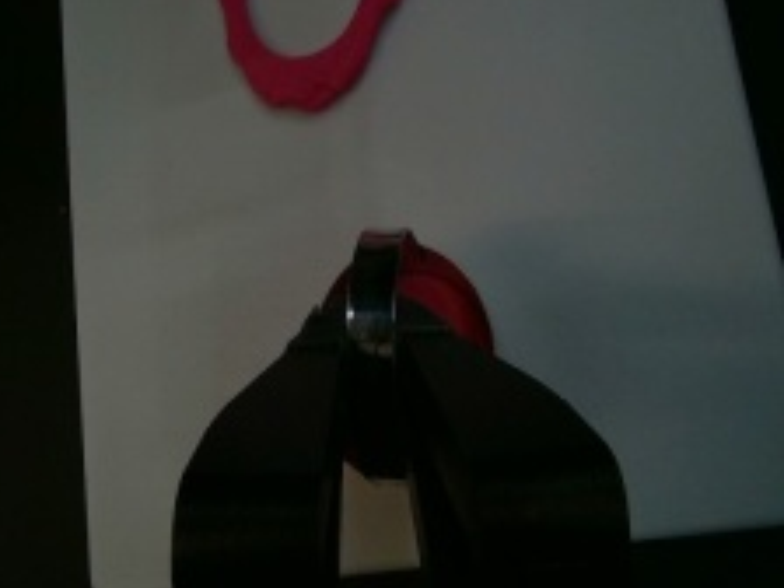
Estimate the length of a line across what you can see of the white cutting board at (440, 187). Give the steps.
True size ≈ 25.1 cm
Opposite edges: (75, 206), (757, 172)
Size in the image = √((757 − 75)² + (206 − 172)²) = 683 px
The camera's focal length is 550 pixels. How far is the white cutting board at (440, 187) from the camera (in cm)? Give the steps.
Distance from the camera = focal length × true size / size in the image = 550 × 25.1 / 683 = 20.2 cm
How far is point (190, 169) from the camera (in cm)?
22.2
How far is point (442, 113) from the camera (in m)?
0.20
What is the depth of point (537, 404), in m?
0.09
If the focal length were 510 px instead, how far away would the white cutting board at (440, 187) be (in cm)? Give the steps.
Distance from the camera = focal length × true size / size in the image = 510 × 25.1 / 683 = 18.7 cm
